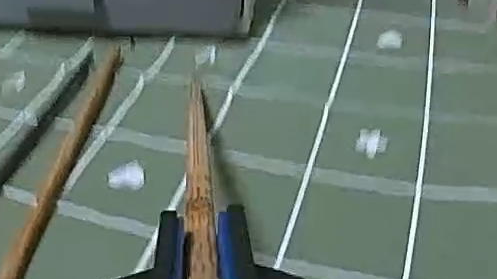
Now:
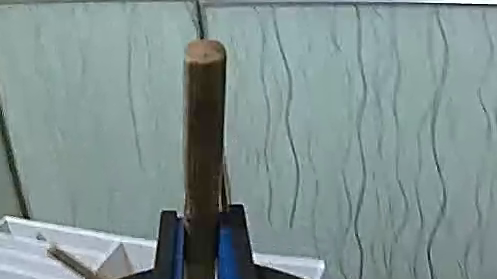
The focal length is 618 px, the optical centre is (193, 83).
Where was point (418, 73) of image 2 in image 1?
out of view
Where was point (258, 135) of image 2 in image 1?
out of view
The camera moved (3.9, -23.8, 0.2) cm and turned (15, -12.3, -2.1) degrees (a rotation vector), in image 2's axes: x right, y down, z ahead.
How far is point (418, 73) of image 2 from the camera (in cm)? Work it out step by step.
Same point in image 1: out of view, so can't triangulate
Depth ~ 61.6 cm
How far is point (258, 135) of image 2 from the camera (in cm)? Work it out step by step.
Same point in image 1: out of view, so can't triangulate
Depth ~ 75.8 cm
